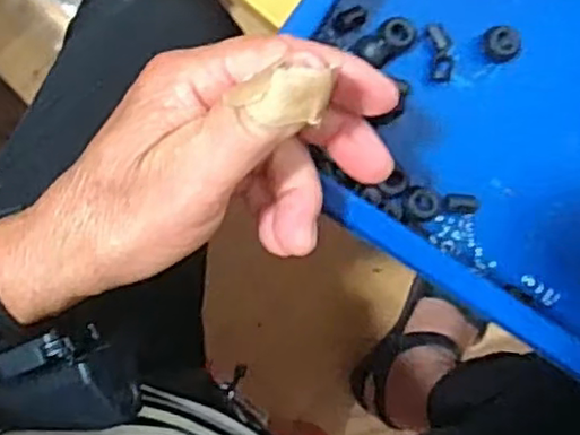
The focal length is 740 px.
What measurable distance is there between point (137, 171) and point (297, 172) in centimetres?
7.0

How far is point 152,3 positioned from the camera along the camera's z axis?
37.9 cm

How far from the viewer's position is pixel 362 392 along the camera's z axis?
0.88 m

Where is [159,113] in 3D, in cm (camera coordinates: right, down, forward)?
(-4.3, -3.4, 23.7)

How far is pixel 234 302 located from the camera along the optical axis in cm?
88.1

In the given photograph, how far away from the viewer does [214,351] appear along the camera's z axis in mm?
886

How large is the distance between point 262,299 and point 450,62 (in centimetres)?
54.2

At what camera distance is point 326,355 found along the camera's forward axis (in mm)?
892

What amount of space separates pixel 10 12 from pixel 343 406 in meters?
0.61

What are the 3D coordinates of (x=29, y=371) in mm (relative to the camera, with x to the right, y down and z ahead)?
(-102, 60, 279)

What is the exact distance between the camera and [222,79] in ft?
0.80

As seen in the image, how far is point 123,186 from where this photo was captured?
0.23 metres

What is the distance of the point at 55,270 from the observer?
9.64 inches

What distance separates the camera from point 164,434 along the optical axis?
0.32 m

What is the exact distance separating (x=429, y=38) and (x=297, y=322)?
1.814 ft

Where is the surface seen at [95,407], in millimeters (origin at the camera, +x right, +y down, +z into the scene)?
(-75, 72, 277)
